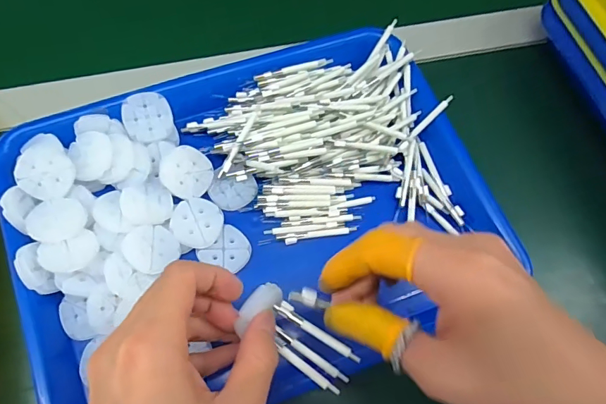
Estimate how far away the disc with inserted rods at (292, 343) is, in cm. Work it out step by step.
Endpoints: (239, 310), (348, 379)
Real size ≈ 7.3 cm
Size in the image = √((348 - 239)² + (379 - 310)²) = 129 px
Focal length ≈ 430 px
Depth = focal length × real size / size in the image = 430 × 7.3 / 129 = 24.3 cm
